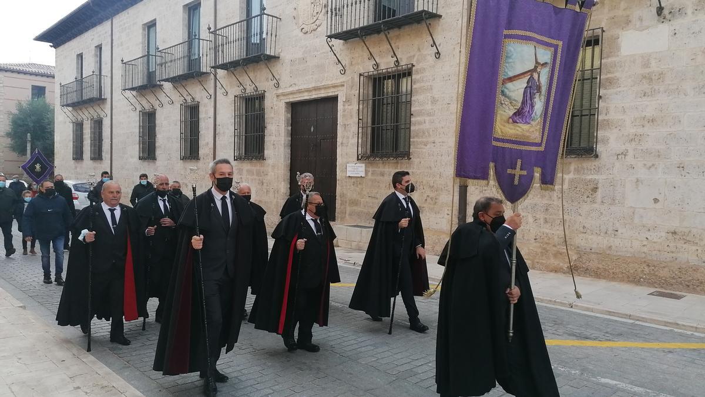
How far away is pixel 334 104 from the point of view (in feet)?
49.2

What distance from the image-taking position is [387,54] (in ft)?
43.4

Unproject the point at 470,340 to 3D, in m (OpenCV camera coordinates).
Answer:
(0.81, 0.97, 3.76)

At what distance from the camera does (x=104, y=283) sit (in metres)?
5.97

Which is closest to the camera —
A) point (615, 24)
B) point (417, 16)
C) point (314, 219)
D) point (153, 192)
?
point (314, 219)

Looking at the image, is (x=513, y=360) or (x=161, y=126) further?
(x=161, y=126)

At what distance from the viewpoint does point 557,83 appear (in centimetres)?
492

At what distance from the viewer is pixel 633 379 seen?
191 inches

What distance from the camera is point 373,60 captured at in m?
13.5

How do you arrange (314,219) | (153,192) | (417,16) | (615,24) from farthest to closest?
(417,16)
(615,24)
(153,192)
(314,219)

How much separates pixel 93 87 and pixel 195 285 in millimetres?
26457

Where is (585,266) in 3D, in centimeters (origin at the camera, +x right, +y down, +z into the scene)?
(413, 121, 973)

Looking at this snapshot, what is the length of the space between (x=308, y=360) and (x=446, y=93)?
7.97 meters

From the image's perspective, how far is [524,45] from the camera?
4.61 metres

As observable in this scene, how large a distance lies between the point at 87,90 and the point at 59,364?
26.5m

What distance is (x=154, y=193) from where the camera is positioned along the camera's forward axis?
7.23 meters

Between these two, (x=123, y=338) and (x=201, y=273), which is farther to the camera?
(x=123, y=338)

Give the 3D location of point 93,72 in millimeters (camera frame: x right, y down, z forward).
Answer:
(-12666, -6139, 26781)

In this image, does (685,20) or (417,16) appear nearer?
(685,20)

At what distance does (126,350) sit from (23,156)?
43.2 m

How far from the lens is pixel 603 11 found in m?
9.50

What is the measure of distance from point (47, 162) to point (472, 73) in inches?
519

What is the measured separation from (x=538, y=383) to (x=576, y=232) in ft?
22.4
